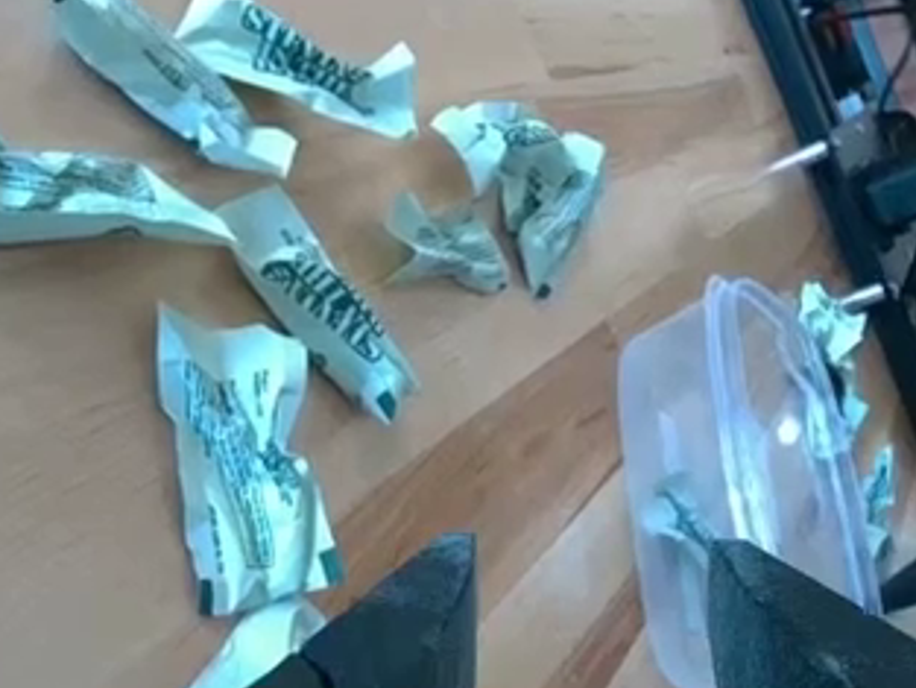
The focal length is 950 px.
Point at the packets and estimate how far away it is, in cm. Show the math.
Location: (250, 446)
Opposite edges: (223, 328), (270, 602)
Size in the image = √((270 − 223)² + (602 − 328)²) = 278 px
Real size ≈ 5.6 cm
Depth = focal length × real size / size in the image = 950 × 5.6 / 278 = 19.1 cm
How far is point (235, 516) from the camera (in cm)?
18.0
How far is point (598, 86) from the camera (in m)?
0.40
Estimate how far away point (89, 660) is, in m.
0.15
